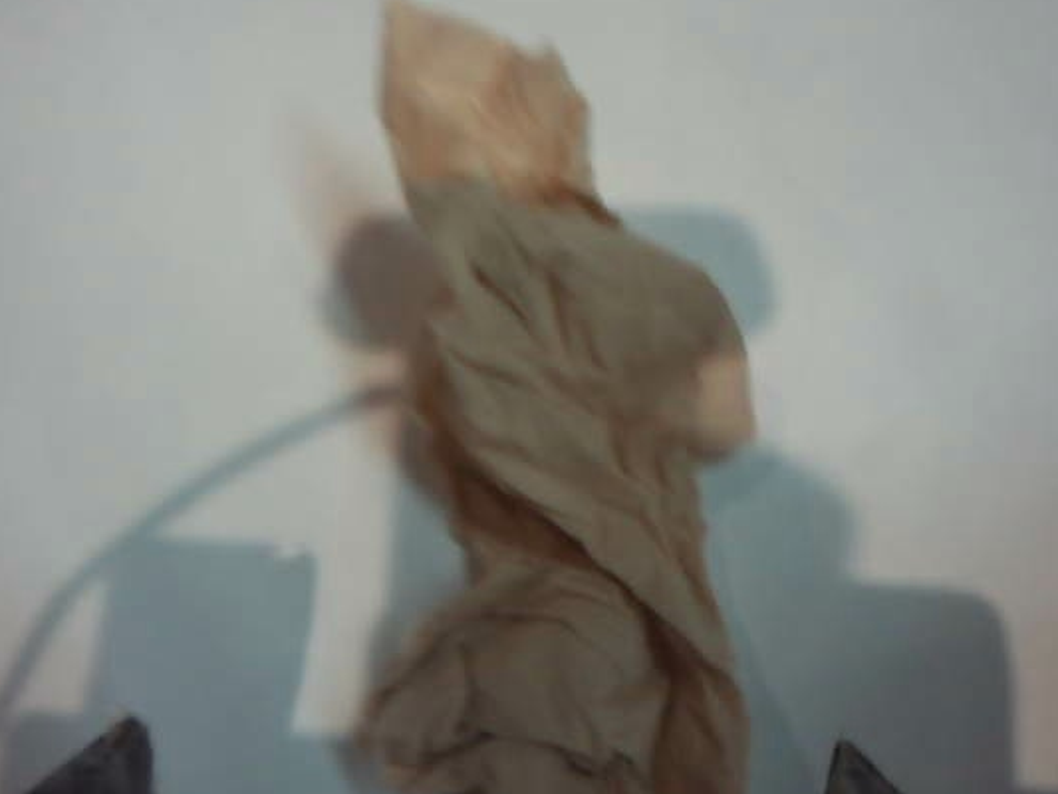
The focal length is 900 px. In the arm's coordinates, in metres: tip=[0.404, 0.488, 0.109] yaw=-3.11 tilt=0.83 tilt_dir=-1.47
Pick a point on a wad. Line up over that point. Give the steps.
Wad: at (560, 517)
Going straight down, the gripper lands at: (527, 725)
Offset right in the picture ≈ 0.003 m
Offset up in the picture ≈ 0.030 m
Picture right, in the arm's axes = (cos(yaw), sin(yaw)) = (cos(-3.11), sin(-3.11)) = (-1.000, -0.032)
Picture up, in the arm's axes = (-sin(yaw), cos(yaw)) = (0.032, -1.000)
Move = offset right × picture right + offset up × picture up = 0.003 × (-1.000, -0.032) + 0.030 × (0.032, -1.000) = (-0.002, -0.030) m
New position = tip + move = (0.404, 0.488) + (-0.002, -0.030) = (0.402, 0.458) m
Length of the move = √((-0.002)² + (-0.030)²) = 0.030 m
Lined up to begin with (within 0.02 m)? 0.030 ≥ 0.02, so no
